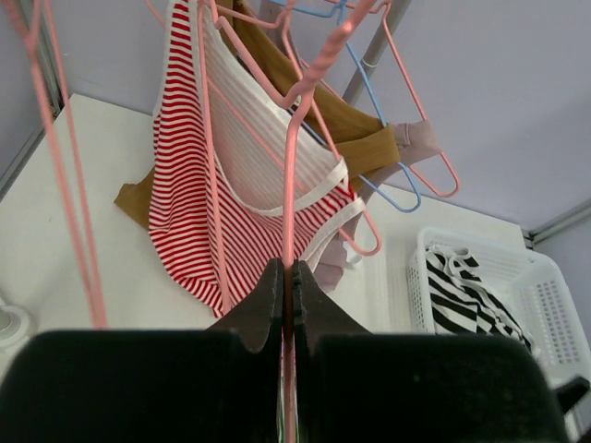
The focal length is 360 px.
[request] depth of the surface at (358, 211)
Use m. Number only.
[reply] 0.338
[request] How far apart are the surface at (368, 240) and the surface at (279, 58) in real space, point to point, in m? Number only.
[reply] 0.456
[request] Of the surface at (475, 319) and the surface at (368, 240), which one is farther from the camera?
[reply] surface at (368, 240)
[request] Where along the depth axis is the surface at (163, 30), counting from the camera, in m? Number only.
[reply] 0.608
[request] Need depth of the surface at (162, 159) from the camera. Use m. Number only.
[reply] 0.481
